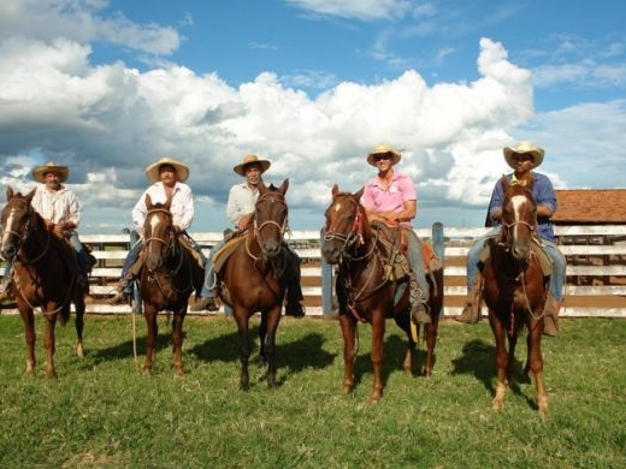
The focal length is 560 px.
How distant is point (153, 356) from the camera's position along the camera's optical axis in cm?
894

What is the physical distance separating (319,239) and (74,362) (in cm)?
641

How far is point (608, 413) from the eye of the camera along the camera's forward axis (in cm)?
630

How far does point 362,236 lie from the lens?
7.02 m

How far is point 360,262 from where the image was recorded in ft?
23.8

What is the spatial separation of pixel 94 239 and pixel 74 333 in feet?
11.3

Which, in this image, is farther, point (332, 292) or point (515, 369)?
point (332, 292)

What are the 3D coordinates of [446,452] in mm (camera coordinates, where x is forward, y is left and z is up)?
(5303, -1255, -2062)

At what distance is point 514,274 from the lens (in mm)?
6716

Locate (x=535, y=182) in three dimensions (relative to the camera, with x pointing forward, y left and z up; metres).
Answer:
(7.36, -2.90, 0.68)

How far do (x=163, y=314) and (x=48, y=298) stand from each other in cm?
585

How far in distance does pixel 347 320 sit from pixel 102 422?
3.18 metres

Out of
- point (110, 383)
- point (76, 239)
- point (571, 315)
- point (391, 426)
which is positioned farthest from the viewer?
point (571, 315)

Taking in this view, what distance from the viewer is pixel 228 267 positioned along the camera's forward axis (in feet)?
27.5

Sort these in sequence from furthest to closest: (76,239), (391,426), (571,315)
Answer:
1. (571,315)
2. (76,239)
3. (391,426)

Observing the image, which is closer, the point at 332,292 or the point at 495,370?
the point at 495,370

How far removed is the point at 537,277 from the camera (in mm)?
6728

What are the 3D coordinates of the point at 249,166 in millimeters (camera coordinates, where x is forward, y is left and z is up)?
(9054, 1016, 1091)

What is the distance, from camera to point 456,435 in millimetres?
5694

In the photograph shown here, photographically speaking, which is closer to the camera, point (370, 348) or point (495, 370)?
point (495, 370)

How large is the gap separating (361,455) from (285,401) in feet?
6.29

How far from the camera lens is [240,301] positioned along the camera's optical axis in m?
7.97

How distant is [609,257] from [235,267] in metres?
21.4
